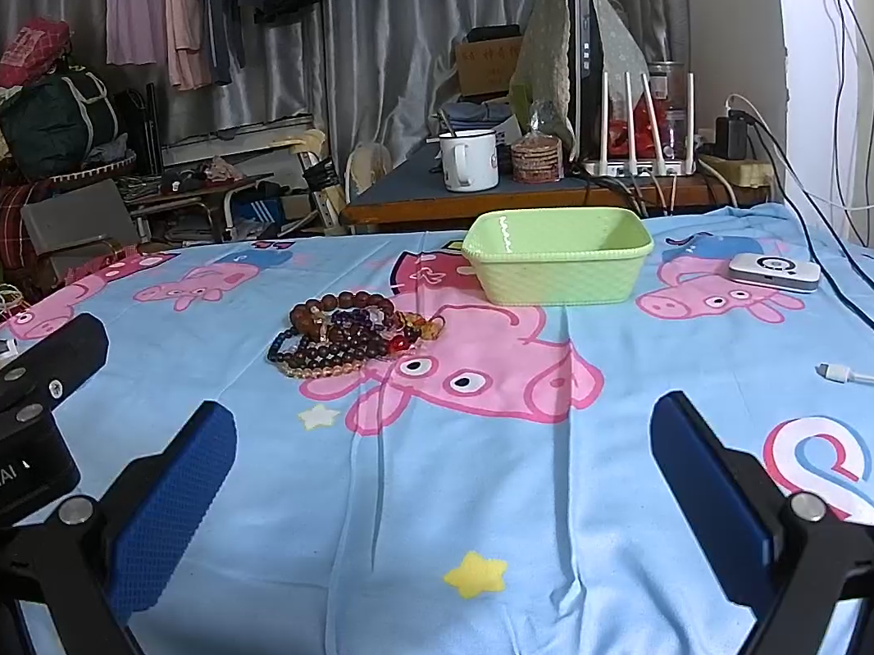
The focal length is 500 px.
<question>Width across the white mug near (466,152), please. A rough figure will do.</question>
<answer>Approximately 8 cm.</answer>
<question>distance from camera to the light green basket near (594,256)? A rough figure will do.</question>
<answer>Somewhere near 40 cm.</answer>
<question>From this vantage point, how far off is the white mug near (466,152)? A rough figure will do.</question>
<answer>Depth: 73 cm.</answer>
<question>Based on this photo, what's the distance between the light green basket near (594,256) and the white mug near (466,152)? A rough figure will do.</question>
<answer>The distance is about 38 cm.</answer>
